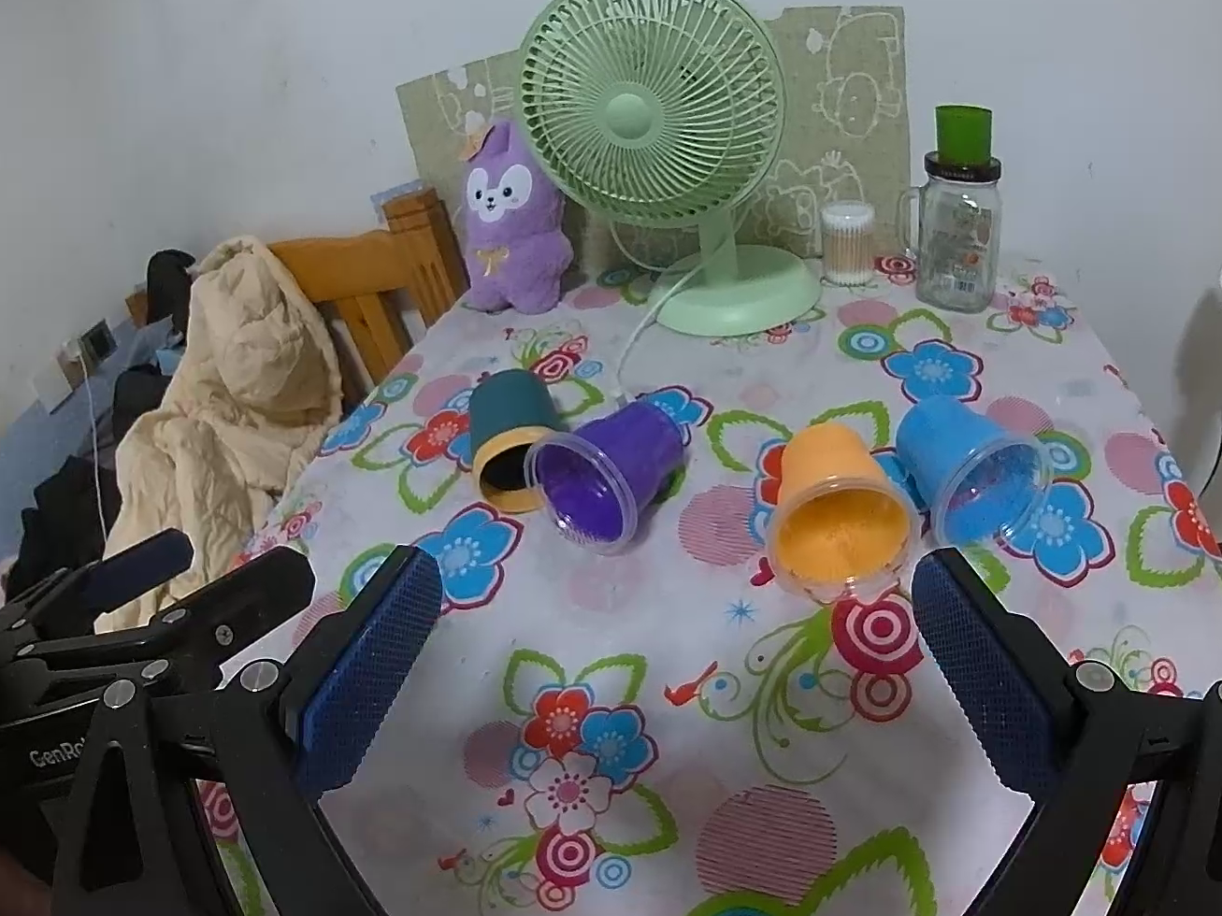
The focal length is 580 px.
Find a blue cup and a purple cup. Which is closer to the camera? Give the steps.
Blue cup: pixel (968, 465), depth ≈ 24.9 cm
Purple cup: pixel (625, 448), depth ≈ 32.3 cm
Compare the depths: 24.9 < 32.3
Answer: blue cup
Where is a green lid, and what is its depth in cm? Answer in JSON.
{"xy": [962, 126], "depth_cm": 41.1}
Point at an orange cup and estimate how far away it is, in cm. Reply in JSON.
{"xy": [843, 523], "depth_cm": 29.7}
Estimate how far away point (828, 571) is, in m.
0.295
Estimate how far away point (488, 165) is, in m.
0.586
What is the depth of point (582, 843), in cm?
19.2
